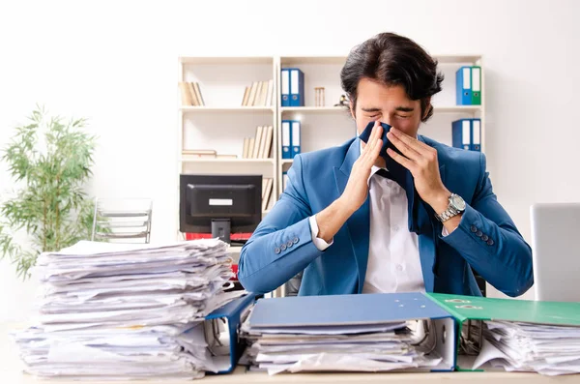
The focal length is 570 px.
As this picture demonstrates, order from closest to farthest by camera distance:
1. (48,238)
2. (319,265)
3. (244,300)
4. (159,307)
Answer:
(159,307) → (244,300) → (319,265) → (48,238)

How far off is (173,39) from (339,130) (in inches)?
62.1

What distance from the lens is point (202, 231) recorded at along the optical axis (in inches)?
132

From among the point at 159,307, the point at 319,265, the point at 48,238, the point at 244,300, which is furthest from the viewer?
the point at 48,238

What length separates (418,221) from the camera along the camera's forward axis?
4.69 ft

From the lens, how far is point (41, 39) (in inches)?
187

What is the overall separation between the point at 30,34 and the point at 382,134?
427cm

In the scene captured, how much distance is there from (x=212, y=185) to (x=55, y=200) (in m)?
1.68

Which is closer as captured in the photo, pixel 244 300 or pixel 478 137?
pixel 244 300

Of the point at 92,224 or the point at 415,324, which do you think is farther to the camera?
the point at 92,224

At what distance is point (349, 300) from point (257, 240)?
459mm

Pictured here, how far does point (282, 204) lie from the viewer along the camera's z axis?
1550mm

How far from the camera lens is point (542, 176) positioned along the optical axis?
4.73m

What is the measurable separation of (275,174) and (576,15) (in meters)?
2.86

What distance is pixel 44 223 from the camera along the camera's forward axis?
14.3ft

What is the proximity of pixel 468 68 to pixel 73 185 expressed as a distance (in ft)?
10.8

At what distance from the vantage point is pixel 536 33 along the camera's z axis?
4.77 metres

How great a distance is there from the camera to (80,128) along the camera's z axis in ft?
15.3

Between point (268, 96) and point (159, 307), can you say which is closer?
point (159, 307)

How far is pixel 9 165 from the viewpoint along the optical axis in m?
4.63

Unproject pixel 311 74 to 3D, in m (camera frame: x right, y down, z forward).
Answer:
(0.18, -0.98, 4.76)

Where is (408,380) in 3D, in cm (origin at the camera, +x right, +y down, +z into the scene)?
(15, 25, 74)

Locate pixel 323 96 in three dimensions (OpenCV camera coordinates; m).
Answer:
(0.27, -0.78, 4.68)
